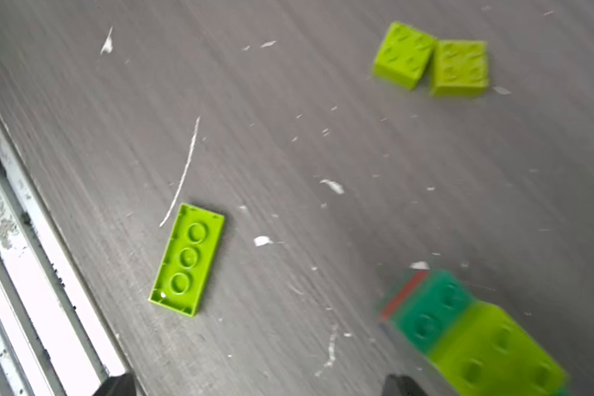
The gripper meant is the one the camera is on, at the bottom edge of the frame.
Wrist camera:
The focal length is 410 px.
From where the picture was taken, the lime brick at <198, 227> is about 11 inches away.
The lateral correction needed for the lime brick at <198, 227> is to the left.
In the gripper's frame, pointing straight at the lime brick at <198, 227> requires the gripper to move down.
